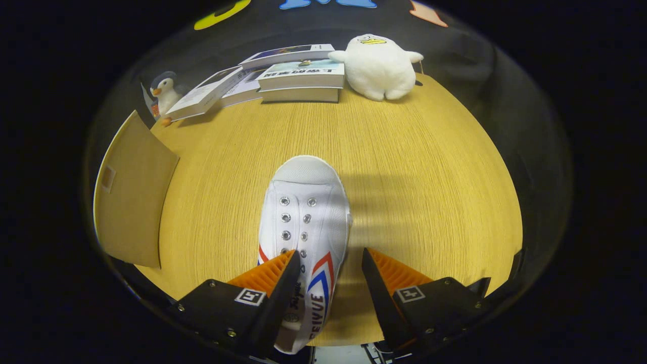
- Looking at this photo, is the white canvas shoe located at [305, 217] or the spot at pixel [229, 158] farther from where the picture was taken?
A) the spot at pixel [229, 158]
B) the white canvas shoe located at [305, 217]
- A)
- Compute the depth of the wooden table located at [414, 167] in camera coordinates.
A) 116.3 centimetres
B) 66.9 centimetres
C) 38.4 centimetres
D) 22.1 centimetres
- D)
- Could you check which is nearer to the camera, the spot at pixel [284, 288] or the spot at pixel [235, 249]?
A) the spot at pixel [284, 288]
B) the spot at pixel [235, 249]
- A)
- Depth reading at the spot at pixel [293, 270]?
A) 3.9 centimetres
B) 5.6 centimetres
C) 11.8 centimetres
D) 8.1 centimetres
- C)
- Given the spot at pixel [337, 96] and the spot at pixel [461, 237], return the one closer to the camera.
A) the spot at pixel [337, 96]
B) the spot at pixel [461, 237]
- B)
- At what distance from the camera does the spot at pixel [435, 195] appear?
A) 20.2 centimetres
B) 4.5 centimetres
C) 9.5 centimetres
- A)
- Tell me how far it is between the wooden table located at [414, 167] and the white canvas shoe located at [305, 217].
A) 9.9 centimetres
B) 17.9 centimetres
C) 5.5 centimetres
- B)
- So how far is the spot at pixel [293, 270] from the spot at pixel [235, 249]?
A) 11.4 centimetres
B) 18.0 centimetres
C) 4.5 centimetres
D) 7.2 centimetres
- A)
